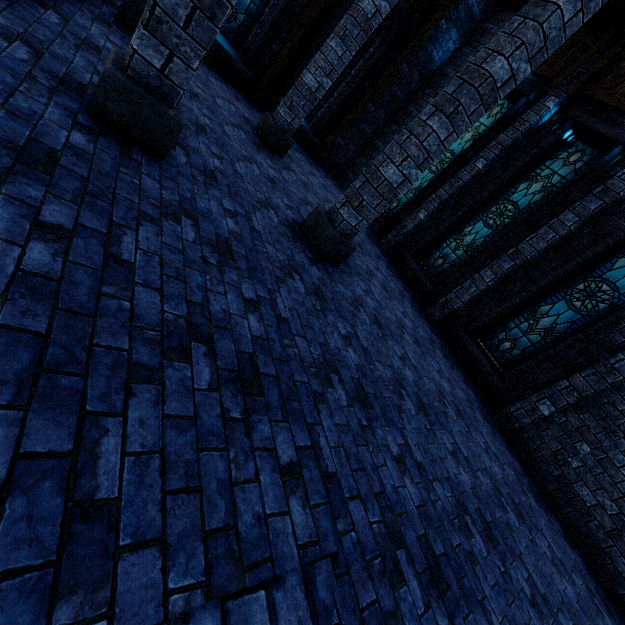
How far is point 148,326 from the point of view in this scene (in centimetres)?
197

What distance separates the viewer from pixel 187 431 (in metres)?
1.72

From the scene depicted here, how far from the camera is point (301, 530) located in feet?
6.06

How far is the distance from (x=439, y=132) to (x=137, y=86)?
3561 mm

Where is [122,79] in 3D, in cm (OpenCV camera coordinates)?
(-168, -206, 276)

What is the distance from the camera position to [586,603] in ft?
13.9

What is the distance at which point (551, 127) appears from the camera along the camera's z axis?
795 cm

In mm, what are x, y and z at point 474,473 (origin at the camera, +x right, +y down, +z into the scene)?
(2184, 2171, 4223)

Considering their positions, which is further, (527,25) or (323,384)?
(527,25)

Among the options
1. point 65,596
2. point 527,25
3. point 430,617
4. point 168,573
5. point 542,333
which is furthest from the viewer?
point 542,333

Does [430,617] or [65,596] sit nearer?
[65,596]

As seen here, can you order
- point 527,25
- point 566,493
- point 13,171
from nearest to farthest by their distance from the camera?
point 13,171 → point 527,25 → point 566,493

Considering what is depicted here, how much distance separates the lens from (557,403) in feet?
20.2

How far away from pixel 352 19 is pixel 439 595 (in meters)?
8.83

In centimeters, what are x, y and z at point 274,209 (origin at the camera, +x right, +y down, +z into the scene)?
(-61, -167, 508)

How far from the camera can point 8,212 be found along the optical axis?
177 cm

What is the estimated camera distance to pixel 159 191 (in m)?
2.99

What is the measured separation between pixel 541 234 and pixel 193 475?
8494 millimetres

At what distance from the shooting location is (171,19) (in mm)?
2625

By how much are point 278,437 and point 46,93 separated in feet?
11.4

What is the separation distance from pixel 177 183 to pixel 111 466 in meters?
2.90

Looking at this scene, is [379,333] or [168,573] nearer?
[168,573]

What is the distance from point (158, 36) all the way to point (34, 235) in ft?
7.03
